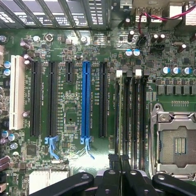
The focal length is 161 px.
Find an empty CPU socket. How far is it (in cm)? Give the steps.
Position in the image: (181, 143)
Endpoints: (179, 111), (186, 178)
Size in pixels = √((186 - 179)² + (178 - 111)²) = 67 px
Real size ≈ 8.2 cm
Distance = focal length × real size / size in pixels = 161 × 8.2 / 67 = 19.7 cm
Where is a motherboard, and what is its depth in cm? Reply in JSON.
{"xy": [75, 45], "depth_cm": 19.9}
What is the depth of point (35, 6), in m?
0.155
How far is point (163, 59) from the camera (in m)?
0.200
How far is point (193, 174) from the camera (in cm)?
19.3
